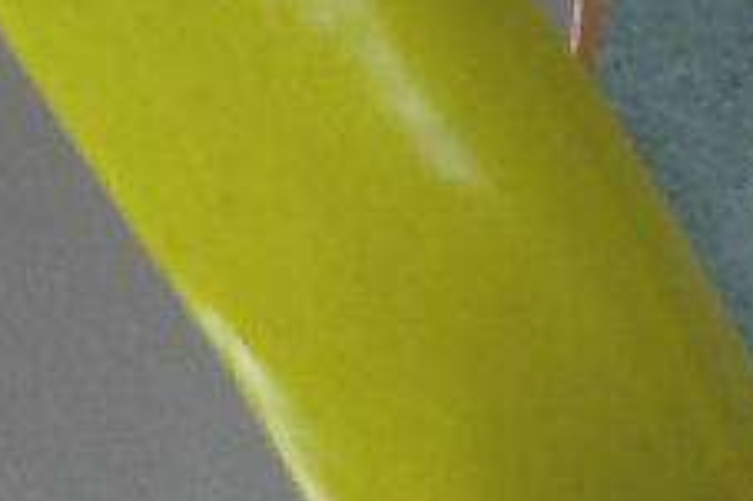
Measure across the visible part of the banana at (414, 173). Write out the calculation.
Real span ~ 3.7 cm
Edges: (186, 305), (586, 75)
Span in pixels = sqrt((586 - 186)**2 + (305 - 75)**2) = 461 px
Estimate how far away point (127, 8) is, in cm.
11.9
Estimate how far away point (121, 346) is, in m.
0.462
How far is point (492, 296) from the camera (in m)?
0.111
